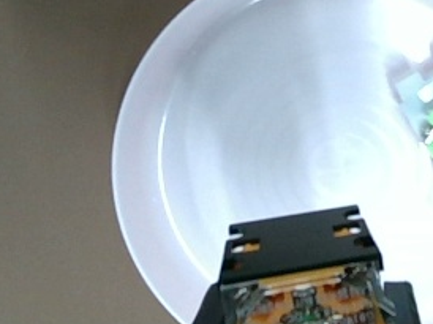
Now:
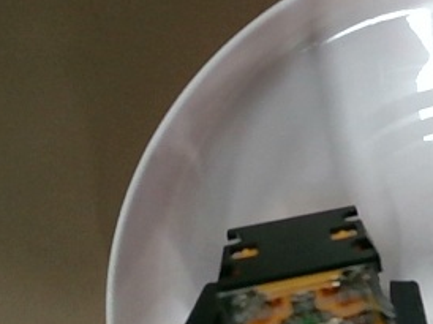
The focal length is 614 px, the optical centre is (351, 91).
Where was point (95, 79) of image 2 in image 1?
[107, 29]
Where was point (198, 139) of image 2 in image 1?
[167, 66]
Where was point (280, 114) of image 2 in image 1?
[218, 53]
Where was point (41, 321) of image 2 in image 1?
[72, 179]
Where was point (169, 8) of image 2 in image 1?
out of view
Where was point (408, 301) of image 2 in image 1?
on the gripper
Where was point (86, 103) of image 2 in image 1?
[101, 43]
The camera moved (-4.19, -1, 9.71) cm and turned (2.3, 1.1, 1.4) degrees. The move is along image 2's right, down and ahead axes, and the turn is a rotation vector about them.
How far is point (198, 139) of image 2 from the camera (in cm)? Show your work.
Match in image 1: (167, 66)
Lens distortion: small
Without the rotation = (167, 66) rotated by (-2.3, -1.1, -1.4) degrees = (154, 95)
Shift in x = 154 − 198 = -44 px
Pixels from centre = 154 − 351 = -197 px
Depth = (focal length × move right − pixels from centre × move ahead) / shift = (614 × (-4.19) − (-197) × 9.71) / (-44) = (-2572.66 − (-1912.87)) / (-44) = -659.79 / (-44) = 15.0 cm
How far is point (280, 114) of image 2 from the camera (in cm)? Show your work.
Match in image 1: (218, 53)
Lens distortion: small
Without the rotation = (218, 53) rotated by (-2.3, -1.1, -1.4) degrees = (205, 81)
Shift in x = 205 − 280 = -75 px
Pixels from centre = 205 − 351 = -146 px
Depth = (focal length × move right − pixels from centre × move ahead) / shift = (614 × (-4.19) − (-146) × 9.71) / (-75) = (-2572.66 − (-1417.66)) / (-75) = -1155 / (-75) = 15.4 cm
